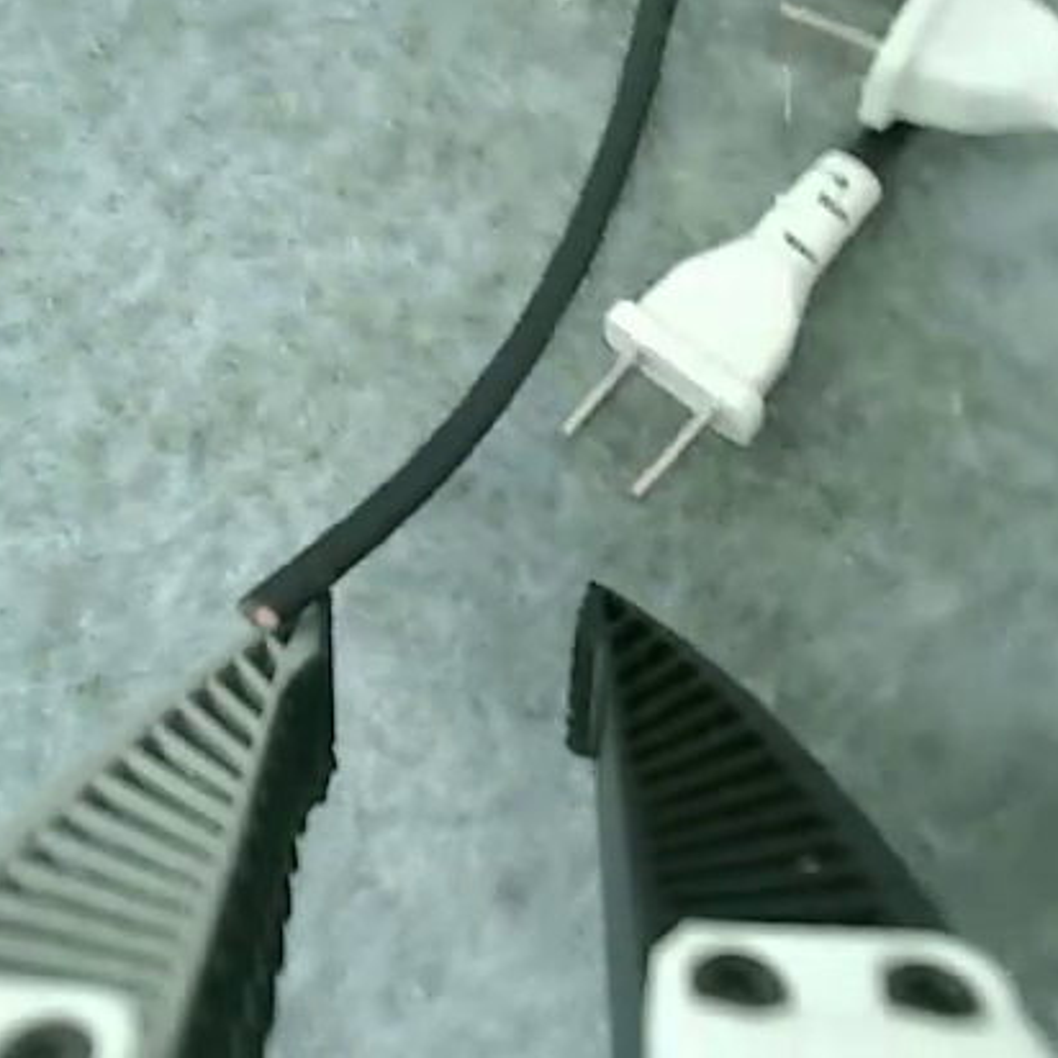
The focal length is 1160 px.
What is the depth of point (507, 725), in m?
0.158
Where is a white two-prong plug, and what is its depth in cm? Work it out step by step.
Location: (710, 332)
Edges: (660, 282), (792, 351)
Size in the image = √((792 − 660)² + (351 − 282)²) = 149 px
True size ≈ 1.9 cm
Distance = focal length × true size / size in the image = 1160 × 1.9 / 149 = 14.8 cm
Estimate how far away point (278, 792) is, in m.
0.100
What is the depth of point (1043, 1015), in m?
0.140
